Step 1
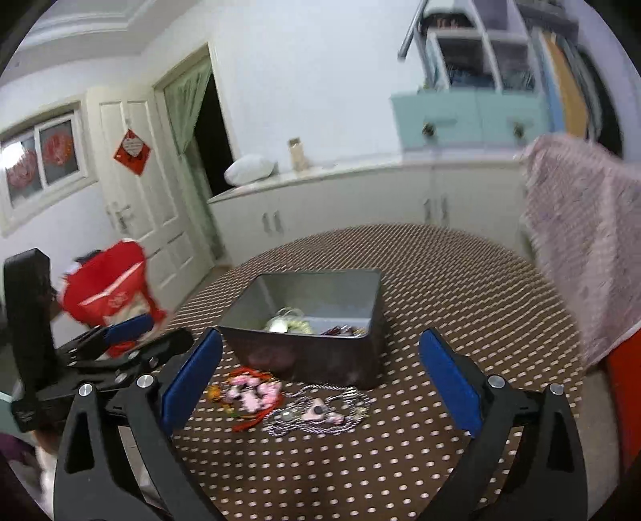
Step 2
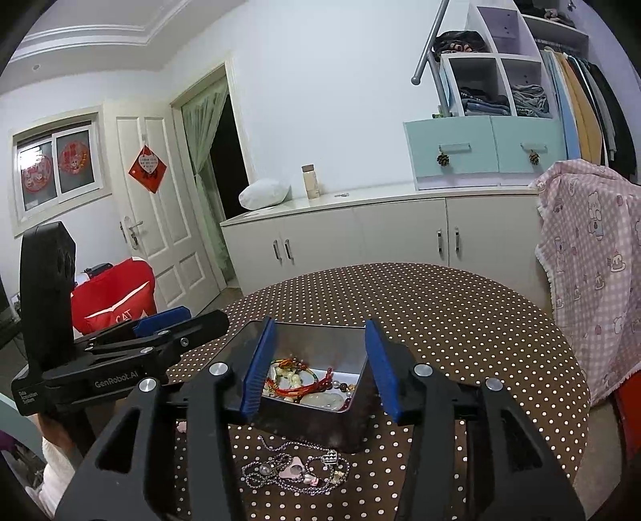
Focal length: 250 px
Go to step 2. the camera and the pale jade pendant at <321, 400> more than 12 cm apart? Yep.
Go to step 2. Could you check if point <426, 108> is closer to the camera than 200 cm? Yep.
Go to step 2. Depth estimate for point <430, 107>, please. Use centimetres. 103.3
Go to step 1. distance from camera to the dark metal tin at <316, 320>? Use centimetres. 28.7
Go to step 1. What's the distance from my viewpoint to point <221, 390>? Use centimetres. 21.6
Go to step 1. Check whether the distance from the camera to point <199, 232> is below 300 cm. Yep.
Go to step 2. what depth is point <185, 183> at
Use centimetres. 198.5
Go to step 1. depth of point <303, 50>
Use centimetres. 108.2
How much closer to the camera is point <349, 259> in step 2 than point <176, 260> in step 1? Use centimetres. 83.0
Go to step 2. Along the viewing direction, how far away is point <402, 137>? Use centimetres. 117.2
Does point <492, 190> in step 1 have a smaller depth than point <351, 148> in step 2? Yep.
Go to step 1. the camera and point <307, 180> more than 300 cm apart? Nope.
